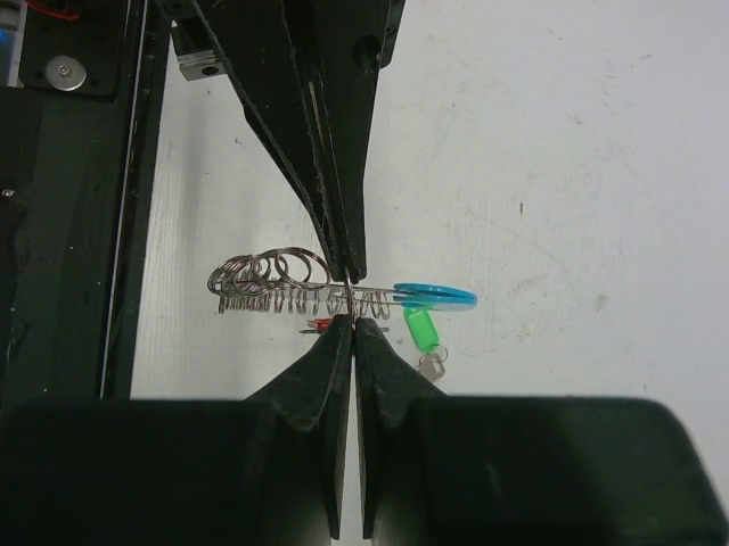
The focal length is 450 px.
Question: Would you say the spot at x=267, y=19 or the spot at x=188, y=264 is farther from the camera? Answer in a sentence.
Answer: Of the spot at x=267, y=19 and the spot at x=188, y=264, the more remote from the camera is the spot at x=188, y=264.

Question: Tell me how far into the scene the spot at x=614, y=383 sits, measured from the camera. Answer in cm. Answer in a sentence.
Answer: The camera sees the spot at x=614, y=383 at a depth of 46 centimeters.

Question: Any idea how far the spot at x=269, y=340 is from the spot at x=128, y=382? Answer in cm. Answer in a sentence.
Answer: The distance from the spot at x=269, y=340 to the spot at x=128, y=382 is 11 centimeters.

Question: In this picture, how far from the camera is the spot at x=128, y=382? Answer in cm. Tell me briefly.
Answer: The scene depth at the spot at x=128, y=382 is 35 centimeters.

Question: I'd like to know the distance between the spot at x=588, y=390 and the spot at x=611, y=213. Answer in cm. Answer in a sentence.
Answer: A straight line from the spot at x=588, y=390 to the spot at x=611, y=213 would be 19 centimeters long.

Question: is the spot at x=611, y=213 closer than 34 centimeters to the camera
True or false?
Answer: false

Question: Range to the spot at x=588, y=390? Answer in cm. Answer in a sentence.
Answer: Measured from the camera, the spot at x=588, y=390 is 45 centimeters away.

